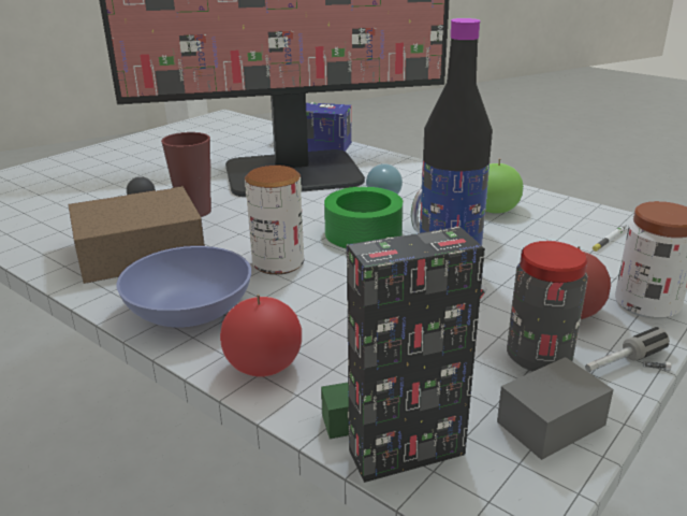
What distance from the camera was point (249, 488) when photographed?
4.696 feet

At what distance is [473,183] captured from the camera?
73.4 cm

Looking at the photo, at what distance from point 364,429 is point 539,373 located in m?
0.179

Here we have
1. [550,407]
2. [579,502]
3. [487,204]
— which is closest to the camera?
[579,502]

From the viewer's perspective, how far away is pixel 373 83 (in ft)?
3.613

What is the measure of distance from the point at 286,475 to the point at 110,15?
0.979m

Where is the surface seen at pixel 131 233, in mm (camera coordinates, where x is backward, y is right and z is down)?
(-816, -256, -29)

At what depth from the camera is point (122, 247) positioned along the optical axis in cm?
82.0

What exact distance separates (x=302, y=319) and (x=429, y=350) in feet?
0.901

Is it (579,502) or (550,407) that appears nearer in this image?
(579,502)

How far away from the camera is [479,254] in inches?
18.30

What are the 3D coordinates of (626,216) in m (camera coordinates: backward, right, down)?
(-0.976, 0.419, -0.061)

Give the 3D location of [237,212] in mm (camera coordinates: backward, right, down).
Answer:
(-1006, -158, -68)

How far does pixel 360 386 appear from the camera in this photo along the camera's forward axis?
0.496 meters

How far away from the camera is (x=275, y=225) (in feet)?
2.617

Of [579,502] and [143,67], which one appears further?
[143,67]

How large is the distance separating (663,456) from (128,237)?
1.281 m

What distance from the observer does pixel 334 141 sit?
1.231 meters

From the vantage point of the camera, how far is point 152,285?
0.782 m

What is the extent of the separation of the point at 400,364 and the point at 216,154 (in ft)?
2.784

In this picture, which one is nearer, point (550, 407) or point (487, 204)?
point (550, 407)

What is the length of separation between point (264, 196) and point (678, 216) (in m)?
0.456

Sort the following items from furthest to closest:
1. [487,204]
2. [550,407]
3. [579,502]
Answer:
[487,204], [550,407], [579,502]
